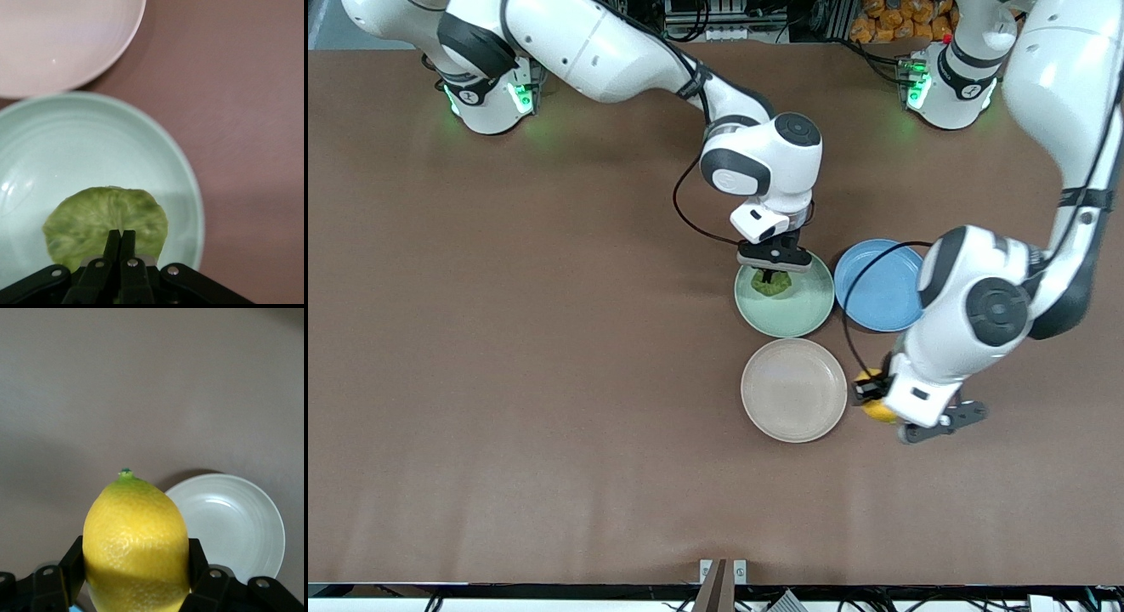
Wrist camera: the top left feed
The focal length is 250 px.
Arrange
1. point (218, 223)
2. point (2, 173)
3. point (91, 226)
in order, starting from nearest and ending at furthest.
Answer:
point (91, 226)
point (2, 173)
point (218, 223)

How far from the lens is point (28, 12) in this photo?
215 millimetres

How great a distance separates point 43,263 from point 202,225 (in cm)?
13.3

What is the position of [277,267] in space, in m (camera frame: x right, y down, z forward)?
(0.108, 0.100, 0.215)

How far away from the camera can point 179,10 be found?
235 millimetres

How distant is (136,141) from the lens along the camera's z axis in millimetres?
208

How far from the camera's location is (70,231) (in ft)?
0.49

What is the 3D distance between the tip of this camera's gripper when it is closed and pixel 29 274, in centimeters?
9.3

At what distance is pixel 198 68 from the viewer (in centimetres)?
23.0

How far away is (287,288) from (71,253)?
0.19 metres

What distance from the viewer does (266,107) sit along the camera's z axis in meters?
0.23

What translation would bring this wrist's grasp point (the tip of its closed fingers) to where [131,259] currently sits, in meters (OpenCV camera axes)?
(0.010, -0.009, -0.046)

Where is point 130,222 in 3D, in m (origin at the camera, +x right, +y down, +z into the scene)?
(-0.013, 0.044, 0.153)

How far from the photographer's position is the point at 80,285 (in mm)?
93

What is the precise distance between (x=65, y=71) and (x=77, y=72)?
1.2 centimetres

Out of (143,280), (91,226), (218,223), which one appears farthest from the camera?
(218,223)

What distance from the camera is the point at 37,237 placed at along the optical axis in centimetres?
19.5

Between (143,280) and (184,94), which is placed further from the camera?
(184,94)

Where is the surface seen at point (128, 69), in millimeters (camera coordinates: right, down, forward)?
(-22, -76, 223)

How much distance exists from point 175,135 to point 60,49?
0.13 meters

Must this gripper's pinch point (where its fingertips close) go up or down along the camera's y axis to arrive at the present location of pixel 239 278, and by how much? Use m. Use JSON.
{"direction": "down", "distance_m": 0.047}

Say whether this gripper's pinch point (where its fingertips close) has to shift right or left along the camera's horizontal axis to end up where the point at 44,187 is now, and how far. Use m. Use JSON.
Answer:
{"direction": "left", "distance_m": 0.070}

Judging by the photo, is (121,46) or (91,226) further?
(121,46)

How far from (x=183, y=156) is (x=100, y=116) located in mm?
75

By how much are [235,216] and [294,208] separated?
54mm

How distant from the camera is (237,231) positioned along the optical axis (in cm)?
21.5
